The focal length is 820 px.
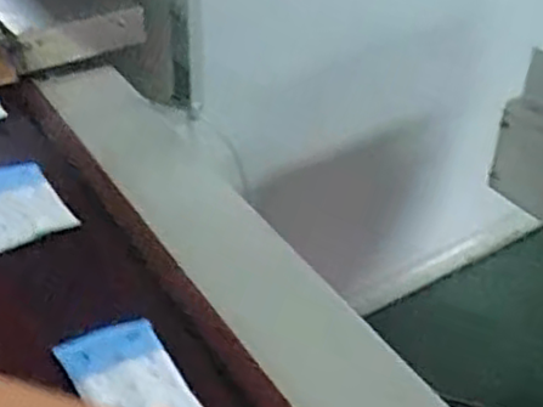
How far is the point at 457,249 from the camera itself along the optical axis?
1972mm

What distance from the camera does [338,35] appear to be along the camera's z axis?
180.5 cm

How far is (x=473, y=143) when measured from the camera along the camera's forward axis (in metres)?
1.865

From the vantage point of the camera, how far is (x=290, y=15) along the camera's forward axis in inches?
71.11

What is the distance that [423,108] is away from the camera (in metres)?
1.888

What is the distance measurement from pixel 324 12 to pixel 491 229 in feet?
2.090

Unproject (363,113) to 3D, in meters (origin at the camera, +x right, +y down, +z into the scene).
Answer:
(0.220, -0.213, 1.953)

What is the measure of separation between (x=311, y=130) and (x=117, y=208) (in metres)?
1.185

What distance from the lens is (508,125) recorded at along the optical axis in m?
1.190

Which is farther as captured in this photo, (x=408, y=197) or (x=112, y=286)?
(x=408, y=197)

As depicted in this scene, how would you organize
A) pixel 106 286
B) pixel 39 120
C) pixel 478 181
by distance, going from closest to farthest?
pixel 106 286
pixel 39 120
pixel 478 181

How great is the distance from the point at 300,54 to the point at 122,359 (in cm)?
128.1

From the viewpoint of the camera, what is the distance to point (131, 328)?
2.409ft

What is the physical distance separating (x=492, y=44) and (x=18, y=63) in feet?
3.508

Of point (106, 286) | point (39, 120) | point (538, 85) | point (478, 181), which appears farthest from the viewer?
point (478, 181)

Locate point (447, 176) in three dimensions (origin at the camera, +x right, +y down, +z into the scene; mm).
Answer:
(416, -63, 1930)

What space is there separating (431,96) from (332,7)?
31.0cm

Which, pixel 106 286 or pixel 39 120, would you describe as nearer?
pixel 106 286

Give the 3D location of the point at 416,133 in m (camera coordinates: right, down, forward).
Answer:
(0.339, -0.165, 1.919)

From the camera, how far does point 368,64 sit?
1.850 metres

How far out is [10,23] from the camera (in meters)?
1.086

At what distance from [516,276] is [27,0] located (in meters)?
1.255

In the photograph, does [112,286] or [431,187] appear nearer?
[112,286]
